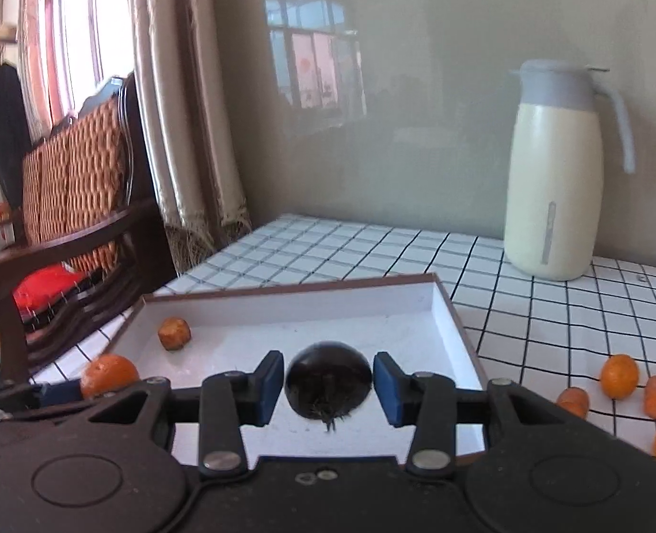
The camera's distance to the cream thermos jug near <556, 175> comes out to 33.0 cm.
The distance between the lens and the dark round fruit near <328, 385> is 12.4 cm.
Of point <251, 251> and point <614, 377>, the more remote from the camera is point <251, 251>.
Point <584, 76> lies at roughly 27.6 cm from the camera.
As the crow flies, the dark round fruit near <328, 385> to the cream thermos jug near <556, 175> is 36.0 cm.
